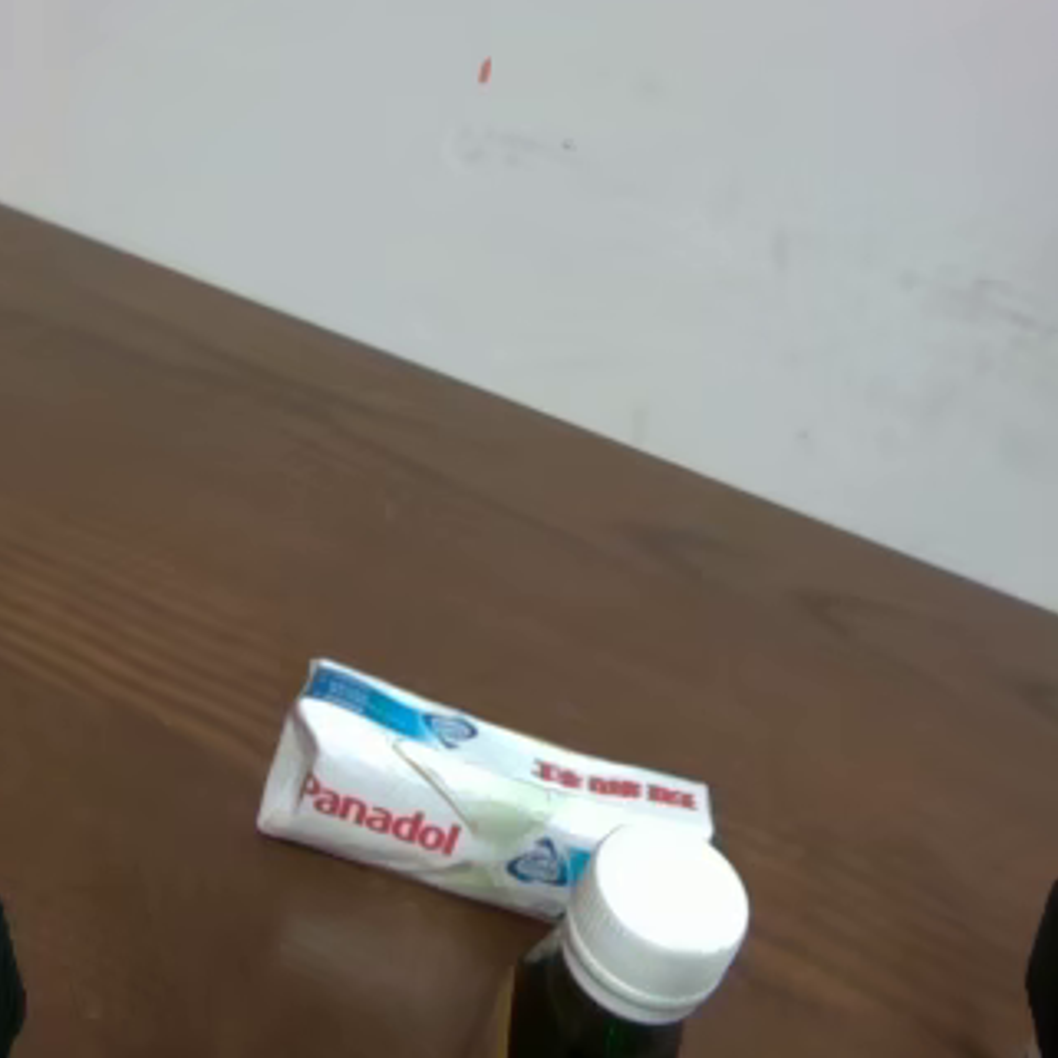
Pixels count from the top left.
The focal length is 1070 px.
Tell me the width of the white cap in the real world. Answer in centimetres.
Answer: 2.9 cm.
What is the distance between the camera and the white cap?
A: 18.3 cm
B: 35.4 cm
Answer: A: 18.3 cm
